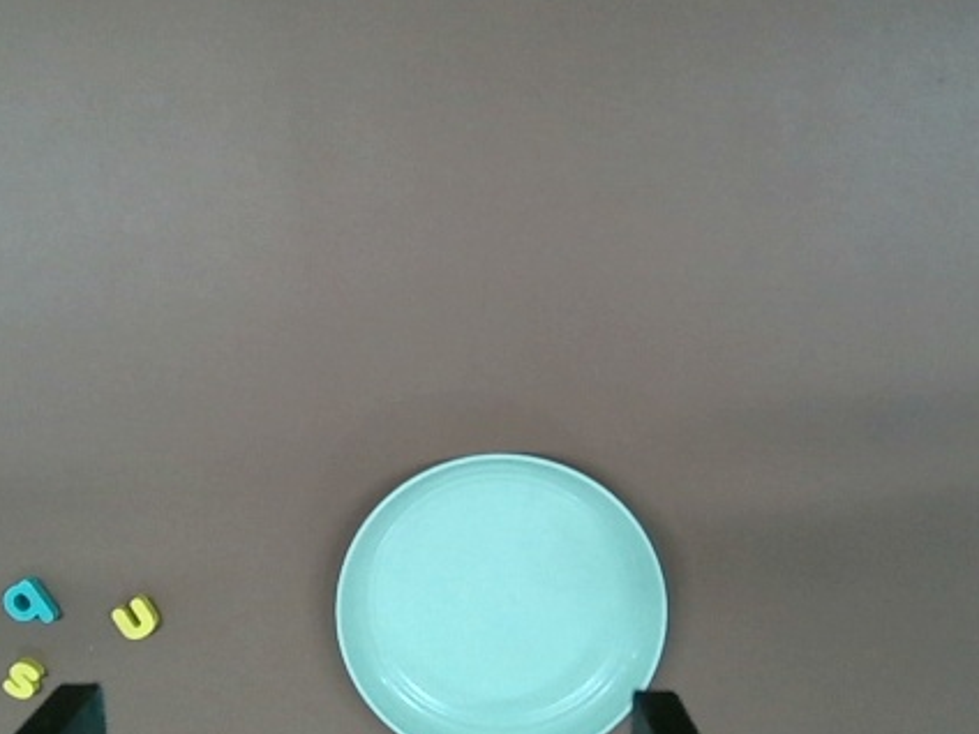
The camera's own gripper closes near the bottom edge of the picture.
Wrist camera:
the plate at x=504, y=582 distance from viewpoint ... 21.8 inches.
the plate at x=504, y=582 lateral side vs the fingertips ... Right.
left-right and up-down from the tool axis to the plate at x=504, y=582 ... Right: 2.3 inches / down: 4.2 inches.
